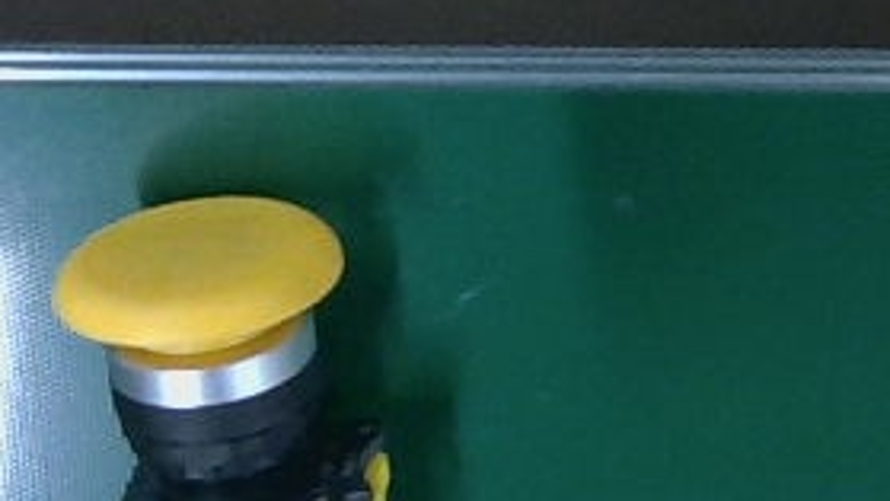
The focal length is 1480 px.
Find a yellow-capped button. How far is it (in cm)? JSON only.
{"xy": [180, 279], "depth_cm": 20.2}
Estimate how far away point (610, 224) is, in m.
0.222
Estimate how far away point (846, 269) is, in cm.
22.3
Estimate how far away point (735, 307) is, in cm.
22.5
